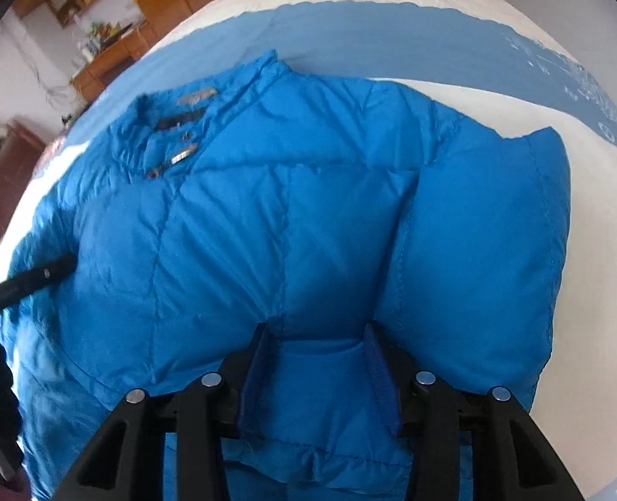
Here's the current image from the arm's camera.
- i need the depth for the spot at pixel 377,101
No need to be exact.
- 14 cm
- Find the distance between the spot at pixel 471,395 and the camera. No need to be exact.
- 6 cm
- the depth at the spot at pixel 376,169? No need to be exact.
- 12 cm
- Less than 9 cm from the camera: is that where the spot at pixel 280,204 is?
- no
